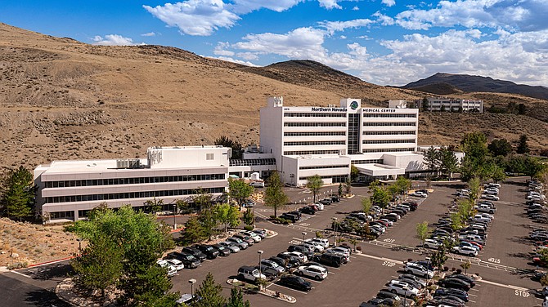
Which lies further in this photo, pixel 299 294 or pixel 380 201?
pixel 380 201

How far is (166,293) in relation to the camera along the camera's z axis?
37281 mm

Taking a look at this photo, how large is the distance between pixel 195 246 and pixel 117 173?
2227 centimetres

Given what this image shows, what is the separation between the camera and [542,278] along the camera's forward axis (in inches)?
1642

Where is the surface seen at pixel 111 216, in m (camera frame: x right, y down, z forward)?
(-17.32, 6.76, 43.31)

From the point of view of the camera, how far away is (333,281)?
42844 mm

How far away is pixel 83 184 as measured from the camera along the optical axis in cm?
6488

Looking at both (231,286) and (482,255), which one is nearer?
(231,286)

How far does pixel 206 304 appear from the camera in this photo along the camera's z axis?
2809 centimetres

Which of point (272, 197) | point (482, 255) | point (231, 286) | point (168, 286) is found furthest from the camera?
point (272, 197)

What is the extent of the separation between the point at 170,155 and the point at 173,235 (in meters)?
18.1

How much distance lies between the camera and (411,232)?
60938mm

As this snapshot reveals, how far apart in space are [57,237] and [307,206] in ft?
129

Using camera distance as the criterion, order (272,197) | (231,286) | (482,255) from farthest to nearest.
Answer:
(272,197)
(482,255)
(231,286)

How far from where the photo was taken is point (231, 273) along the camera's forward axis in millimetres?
44625

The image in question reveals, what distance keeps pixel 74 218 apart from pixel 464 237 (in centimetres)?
5917

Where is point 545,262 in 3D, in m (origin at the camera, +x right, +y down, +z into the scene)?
(31.58, 12.68, 47.16)

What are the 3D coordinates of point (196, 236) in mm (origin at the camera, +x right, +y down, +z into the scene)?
(-10010, 10751, 52594)

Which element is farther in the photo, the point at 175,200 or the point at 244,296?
the point at 175,200

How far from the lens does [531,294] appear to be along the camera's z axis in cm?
4034

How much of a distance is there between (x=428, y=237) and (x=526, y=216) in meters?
26.9

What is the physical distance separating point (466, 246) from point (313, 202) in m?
31.4

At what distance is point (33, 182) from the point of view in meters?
69.5
